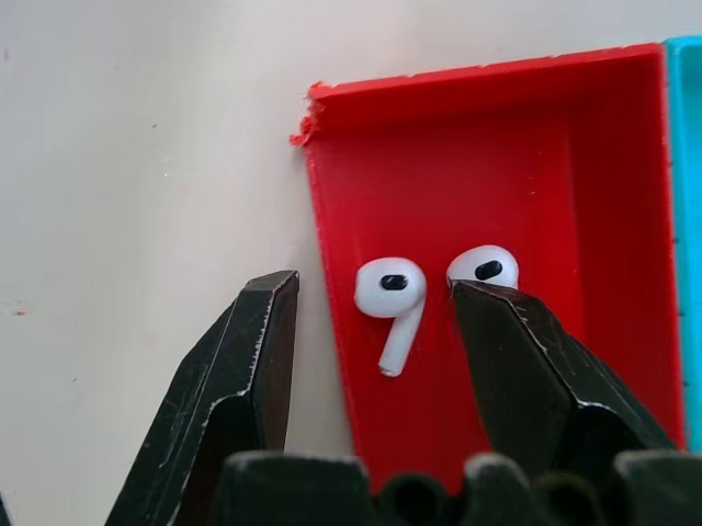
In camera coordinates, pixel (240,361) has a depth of 66 mm.
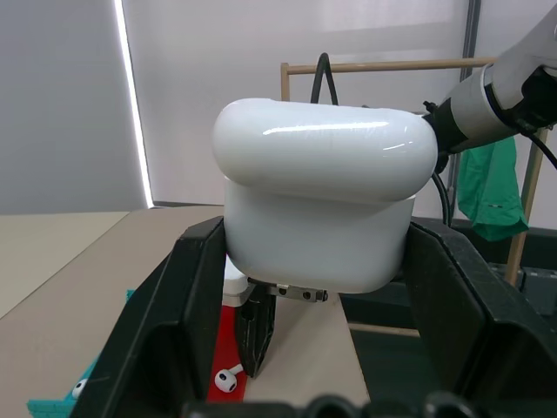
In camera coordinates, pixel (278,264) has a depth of 94 mm.
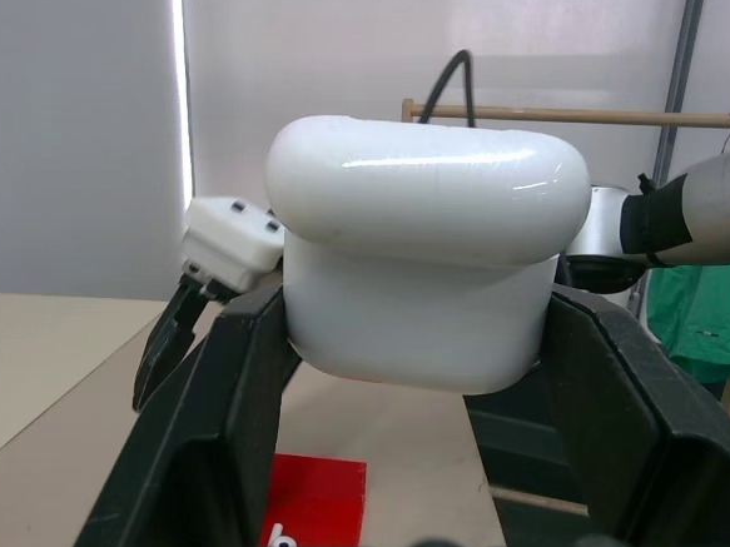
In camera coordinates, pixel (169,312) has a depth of 260 mm.
